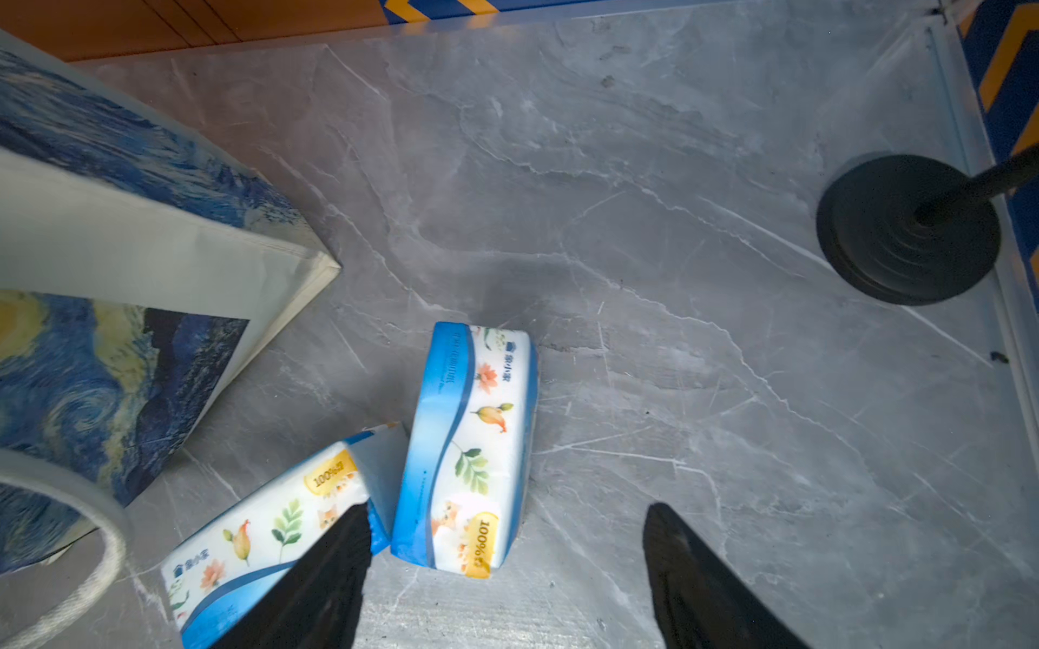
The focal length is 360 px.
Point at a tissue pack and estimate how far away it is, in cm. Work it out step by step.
Position in the image: (460, 508)
Endpoints: (411, 438), (528, 460)
Size in the image = √((528 − 411)² + (460 − 438)²) = 119 px
Actual size ≈ 7.2 cm
Distance = focal length × actual size ÷ size in the image = 360 × 7.2 ÷ 119 = 21.8 cm
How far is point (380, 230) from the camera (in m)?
0.360
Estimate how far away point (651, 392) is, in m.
0.292
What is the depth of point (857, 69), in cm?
32.7
